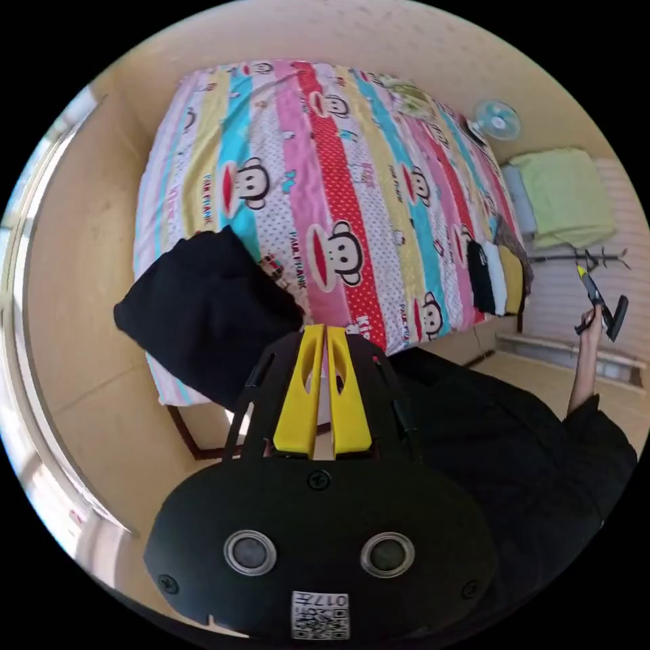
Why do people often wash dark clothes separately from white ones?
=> Dye from dark clothes can bleed and stain the white ones.
What's the z-distance of the black garment located at (203, 311) from the camera?
=> Maybe 22.0 centimetres.
Looking at this photo, is the spot at pixel (267, 202) or the spot at pixel (214, 363) farther from where the picture was taken?
=> My answer is the spot at pixel (267, 202).
How far is the spot at pixel (245, 219) from where the picture was taken?
=> Somewhere near 38.0 centimetres.
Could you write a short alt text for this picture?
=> A gripper with yellow jaws faces a bed with a striped monkey-print cover and some dark clothing on it.
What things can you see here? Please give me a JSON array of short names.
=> ["bed", "striped monkey-print bed cover", "black cloth", "folded clothes", "fan", "light green cloth", "gripper with yellow jaws", "person's arm"]
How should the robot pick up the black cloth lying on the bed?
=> Pinch a fold gently and lift slowly.
